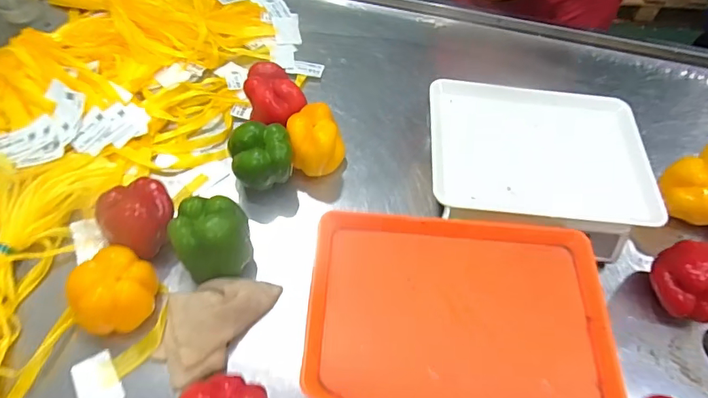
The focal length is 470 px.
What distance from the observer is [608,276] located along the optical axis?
2.037 ft

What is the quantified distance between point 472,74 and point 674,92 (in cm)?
34.1

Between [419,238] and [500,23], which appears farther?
[500,23]

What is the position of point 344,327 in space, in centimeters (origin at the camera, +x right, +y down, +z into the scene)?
(-0.9, 12.3, 45.3)

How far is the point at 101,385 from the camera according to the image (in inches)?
20.09

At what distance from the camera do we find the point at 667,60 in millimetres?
847

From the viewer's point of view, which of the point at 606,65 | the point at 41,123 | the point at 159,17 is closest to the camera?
the point at 41,123

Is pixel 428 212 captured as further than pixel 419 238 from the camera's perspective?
Yes

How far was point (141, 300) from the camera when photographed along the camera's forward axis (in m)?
0.529

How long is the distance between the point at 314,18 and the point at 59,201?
52.0 centimetres

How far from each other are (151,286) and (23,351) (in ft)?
0.525

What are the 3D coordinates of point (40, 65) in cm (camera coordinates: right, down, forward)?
(-45.3, -19.2, 68.6)

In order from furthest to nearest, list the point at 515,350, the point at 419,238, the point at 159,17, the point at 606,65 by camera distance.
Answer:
the point at 606,65
the point at 159,17
the point at 419,238
the point at 515,350

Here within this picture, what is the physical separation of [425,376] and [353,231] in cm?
15.9

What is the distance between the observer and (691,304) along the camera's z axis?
55.0cm

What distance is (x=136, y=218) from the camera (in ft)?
1.790

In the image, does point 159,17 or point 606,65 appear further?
point 606,65

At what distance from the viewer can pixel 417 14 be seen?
2.873 feet

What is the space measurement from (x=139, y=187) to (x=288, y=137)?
0.640 ft

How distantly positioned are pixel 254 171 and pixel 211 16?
36.1cm

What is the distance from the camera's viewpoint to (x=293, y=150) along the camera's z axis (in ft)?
2.091

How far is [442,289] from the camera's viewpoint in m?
0.484

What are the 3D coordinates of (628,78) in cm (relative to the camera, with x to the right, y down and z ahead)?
(47.6, -20.8, 82.2)
